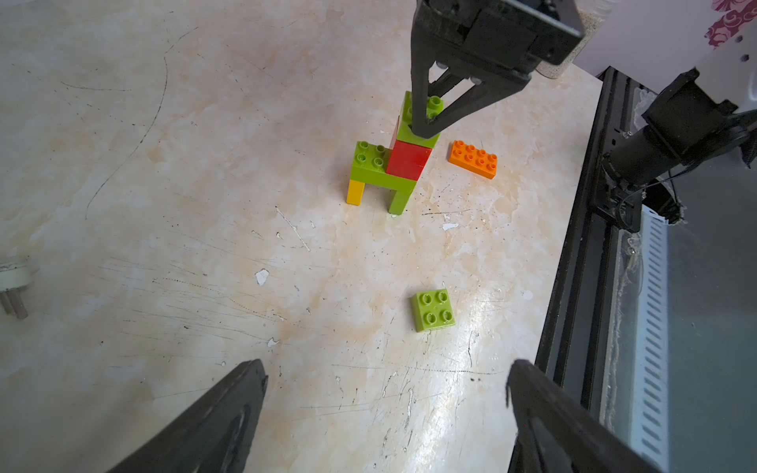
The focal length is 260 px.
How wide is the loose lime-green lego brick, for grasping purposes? ~3.6 cm
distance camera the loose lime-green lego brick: ~24.1 cm
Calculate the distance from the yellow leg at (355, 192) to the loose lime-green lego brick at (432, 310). ~13.3 cm
